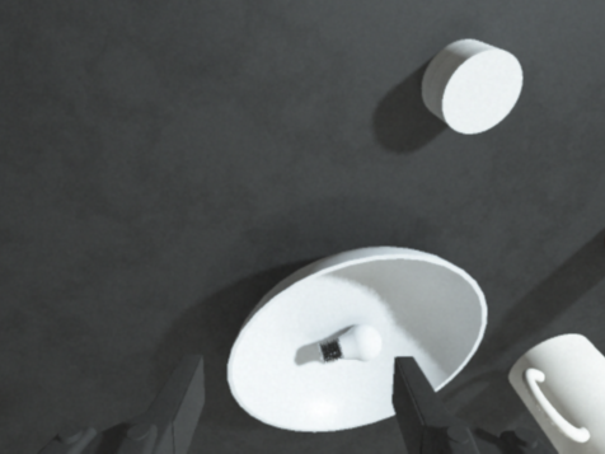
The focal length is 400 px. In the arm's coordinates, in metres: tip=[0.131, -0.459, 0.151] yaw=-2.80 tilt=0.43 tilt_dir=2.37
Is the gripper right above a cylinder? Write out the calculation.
Cylinder: at (472, 85)
Where the gripper would land: (254, 173)
Error right in the picture ≈ 0.112 m
Error up in the picture ≈ 0.053 m
Picture right, in the arm's axes = (cos(yaw), sin(yaw)) = (cos(-2.80), sin(-2.80)) = (-0.942, -0.335)
Picture up, in the arm's axes = (-sin(yaw), cos(yaw)) = (0.335, -0.942)
Move = error right × picture right + error up × picture up = 0.112 × (-0.942, -0.335) + 0.053 × (0.335, -0.942) = (-0.088, -0.087) m
New position = tip + move = (0.131, -0.459) + (-0.088, -0.087) = (0.043, -0.546) m
Length of the move = √((-0.088)² + (-0.087)²) = 0.124 m
Lined up (within 0.02 m)? 0.124 ≥ 0.02, so no
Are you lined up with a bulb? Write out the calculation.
Bulb: at (352, 345)
Where the gripper would land: (254, 173)
Error right in the picture ≈ 0.065 m
Error up in the picture ≈ -0.142 m
Picture right, in the arm's axes = (cos(yaw), sin(yaw)) = (cos(-2.80), sin(-2.80)) = (-0.942, -0.335)
Picture up, in the arm's axes = (-sin(yaw), cos(yaw)) = (0.335, -0.942)
Move = error right × picture right + error up × picture up = 0.065 × (-0.942, -0.335) + (-0.142) × (0.335, -0.942) = (-0.109, 0.112) m
New position = tip + move = (0.131, -0.459) + (-0.109, 0.112) = (0.022, -0.347) m
Length of the move = √((-0.109)² + 0.112²) = 0.156 m
Lined up (within 0.02 m)? 0.156 ≥ 0.02, so no
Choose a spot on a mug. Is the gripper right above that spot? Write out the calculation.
Mug: at (572, 396)
Where the gripper would land: (254, 173)
Error right in the picture ≈ 0.270 m
Error up in the picture ≈ -0.228 m
Picture right, in the arm's axes = (cos(yaw), sin(yaw)) = (cos(-2.80), sin(-2.80)) = (-0.942, -0.335)
Picture up, in the arm's axes = (-sin(yaw), cos(yaw)) = (0.335, -0.942)
Move = error right × picture right + error up × picture up = 0.270 × (-0.942, -0.335) + (-0.228) × (0.335, -0.942) = (-0.331, 0.124) m
New position = tip + move = (0.131, -0.459) + (-0.331, 0.124) = (-0.200, -0.335) m
Length of the move = √((-0.331)² + 0.124²) = 0.353 m
Lined up (within 0.02 m)? 0.353 ≥ 0.02, so no
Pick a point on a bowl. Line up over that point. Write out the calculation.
Bowl: at (327, 310)
Where the gripper would land: (254, 173)
Error right in the picture ≈ 0.049 m
Error up in the picture ≈ -0.124 m
Picture right, in the arm's axes = (cos(yaw), sin(yaw)) = (cos(-2.80), sin(-2.80)) = (-0.942, -0.335)
Picture up, in the arm's axes = (-sin(yaw), cos(yaw)) = (0.335, -0.942)
Move = error right × picture right + error up × picture up = 0.049 × (-0.942, -0.335) + (-0.124) × (0.335, -0.942) = (-0.088, 0.100) m
New position = tip + move = (0.131, -0.459) + (-0.088, 0.100) = (0.043, -0.359) m
Length of the move = √((-0.088)² + 0.100²) = 0.133 m
Lined up to begin with (within 0.02 m)? 0.133 ≥ 0.02, so no
